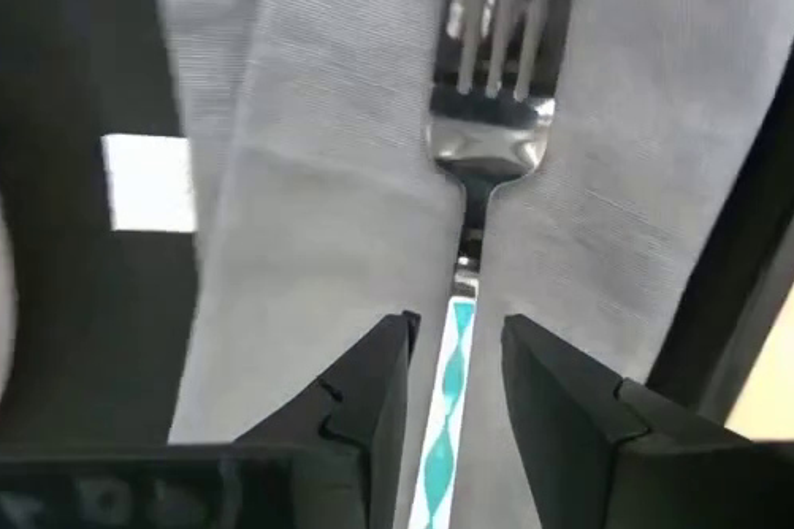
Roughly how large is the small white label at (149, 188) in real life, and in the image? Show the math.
Actual size ≈ 2.4 cm
Edge pixels: (144, 136), (153, 229)
Size in pixels = √((153 - 144)² + (229 - 136)²) = 93 px
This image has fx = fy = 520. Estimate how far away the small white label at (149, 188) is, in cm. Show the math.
Depth = focal length · actual size / size in pixels = 520 · 2.4 / 93 = 13.4 cm
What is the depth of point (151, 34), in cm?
12.1
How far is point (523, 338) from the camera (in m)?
0.092
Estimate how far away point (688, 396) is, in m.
0.129
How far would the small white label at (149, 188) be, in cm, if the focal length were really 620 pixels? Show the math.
Depth = focal length · actual size / size in pixels = 620 · 2.4 / 93 = 16.0 cm
